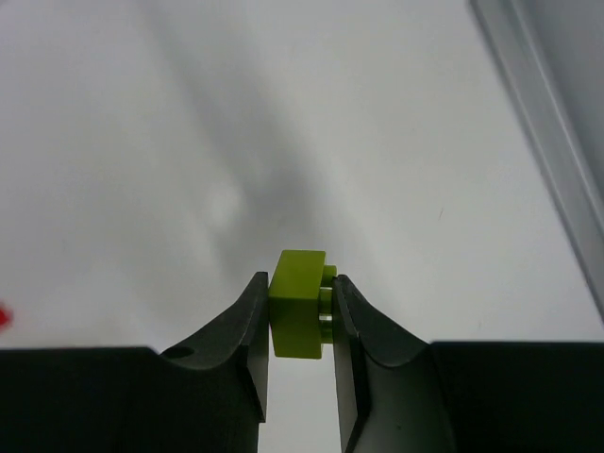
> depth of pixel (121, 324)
Roughly 279 mm.
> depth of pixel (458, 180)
Roughly 309 mm.
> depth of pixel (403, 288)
Roughly 308 mm.
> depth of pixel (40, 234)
Roughly 267 mm.
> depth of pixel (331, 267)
Roughly 145 mm.
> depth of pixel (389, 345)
Roughly 80 mm.
